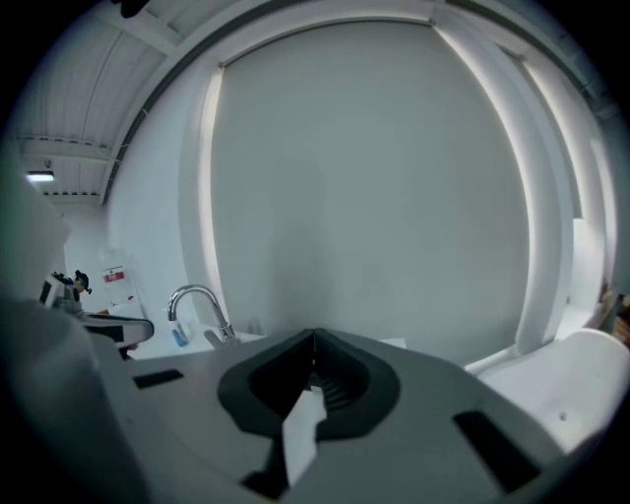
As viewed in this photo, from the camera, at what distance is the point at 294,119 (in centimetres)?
47.3

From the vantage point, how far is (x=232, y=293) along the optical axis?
2.019 ft

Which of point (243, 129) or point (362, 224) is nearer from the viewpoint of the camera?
point (362, 224)

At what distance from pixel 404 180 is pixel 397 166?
0.171 ft

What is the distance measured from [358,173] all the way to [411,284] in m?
0.411

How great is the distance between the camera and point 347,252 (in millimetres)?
483

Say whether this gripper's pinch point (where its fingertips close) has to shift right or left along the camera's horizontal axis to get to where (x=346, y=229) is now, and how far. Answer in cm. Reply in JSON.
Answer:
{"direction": "right", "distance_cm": 10.5}

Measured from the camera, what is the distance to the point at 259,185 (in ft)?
1.759

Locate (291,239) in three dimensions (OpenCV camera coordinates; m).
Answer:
(-0.086, -0.043, 0.524)

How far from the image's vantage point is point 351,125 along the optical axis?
0.430 meters

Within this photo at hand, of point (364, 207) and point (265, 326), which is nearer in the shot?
point (364, 207)

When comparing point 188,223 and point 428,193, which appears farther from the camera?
point 188,223

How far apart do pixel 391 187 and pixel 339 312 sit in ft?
1.521

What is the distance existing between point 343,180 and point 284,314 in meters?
0.542

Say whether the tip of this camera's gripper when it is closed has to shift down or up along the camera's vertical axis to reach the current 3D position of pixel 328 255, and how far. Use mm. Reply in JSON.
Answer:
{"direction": "up", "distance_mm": 41}

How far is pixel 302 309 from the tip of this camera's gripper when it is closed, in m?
0.467

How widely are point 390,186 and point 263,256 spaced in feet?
1.700

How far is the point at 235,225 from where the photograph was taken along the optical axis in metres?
0.580

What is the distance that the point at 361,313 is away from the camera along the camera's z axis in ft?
1.609

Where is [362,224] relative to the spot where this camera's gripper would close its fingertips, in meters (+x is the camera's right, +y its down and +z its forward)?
(0.158, -0.140, 0.357)

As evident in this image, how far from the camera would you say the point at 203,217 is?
23.14 inches

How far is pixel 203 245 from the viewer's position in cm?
58.0

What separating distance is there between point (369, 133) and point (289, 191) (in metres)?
0.354

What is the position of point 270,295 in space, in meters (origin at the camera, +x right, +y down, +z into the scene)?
(-0.183, 0.177, 0.568)

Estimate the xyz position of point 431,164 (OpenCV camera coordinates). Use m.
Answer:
(0.392, -0.295, 0.386)
